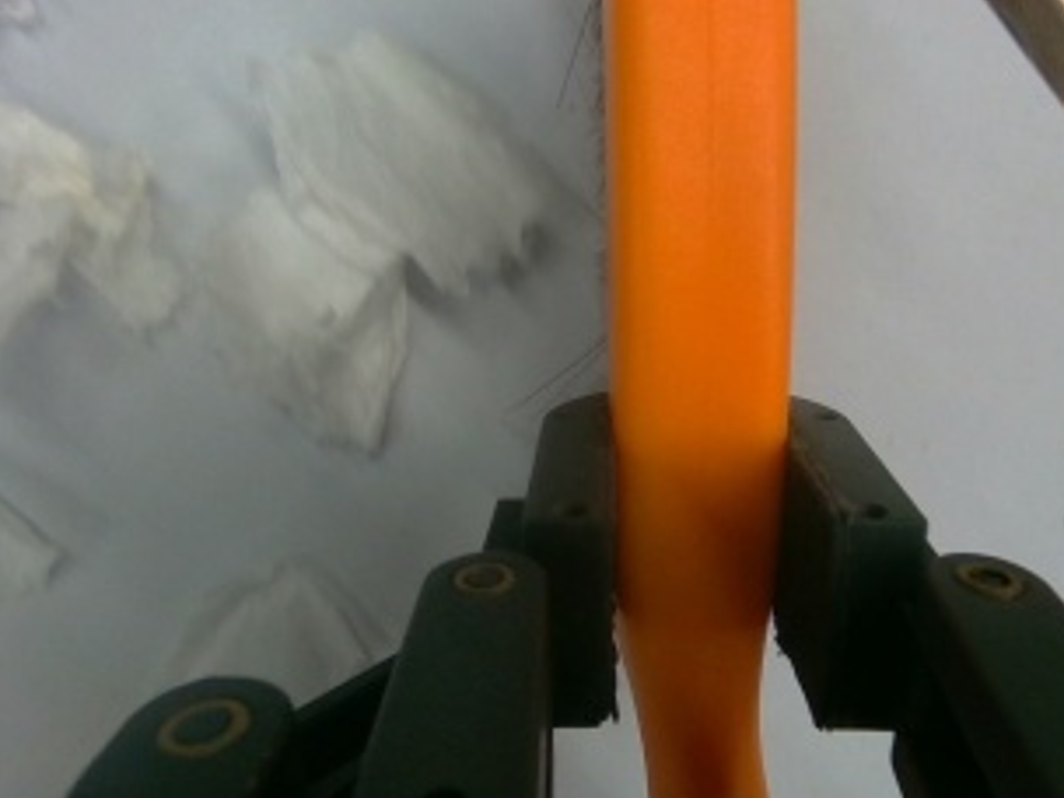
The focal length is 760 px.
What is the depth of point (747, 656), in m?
0.10
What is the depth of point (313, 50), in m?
0.15
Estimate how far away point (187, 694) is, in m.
0.06
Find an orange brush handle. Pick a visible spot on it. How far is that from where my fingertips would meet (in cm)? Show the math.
Where the fingertips would meet: at (681, 460), depth ≈ 11.2 cm
Orange brush handle: at (701, 54), depth ≈ 8.2 cm
Ahead = object depth − fingertip depth = 8.2 − 11.2 = -3.0 cm
Right of the fingertips ≈ 0.0 cm
Down from the fingertips ≈ -4.6 cm
Distance = √(ahead² + right² + down²) = √((-3.0)² + 0.0² + (-4.6)²) = 5.5 cm
